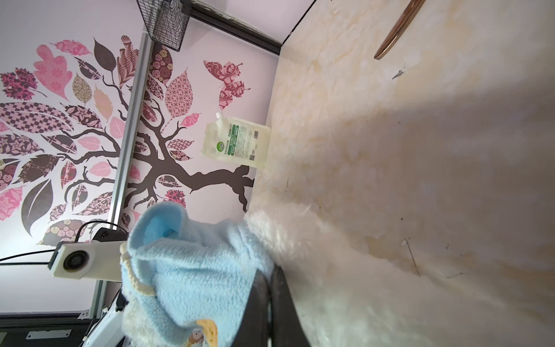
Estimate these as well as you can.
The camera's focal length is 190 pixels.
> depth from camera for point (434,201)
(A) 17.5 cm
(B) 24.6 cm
A
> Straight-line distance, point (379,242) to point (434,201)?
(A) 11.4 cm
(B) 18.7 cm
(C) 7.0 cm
C
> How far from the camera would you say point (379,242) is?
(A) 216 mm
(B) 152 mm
A
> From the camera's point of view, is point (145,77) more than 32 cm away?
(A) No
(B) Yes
B
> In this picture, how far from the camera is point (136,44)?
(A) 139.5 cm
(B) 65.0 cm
B
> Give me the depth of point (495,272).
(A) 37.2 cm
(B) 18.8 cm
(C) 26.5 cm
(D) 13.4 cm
D
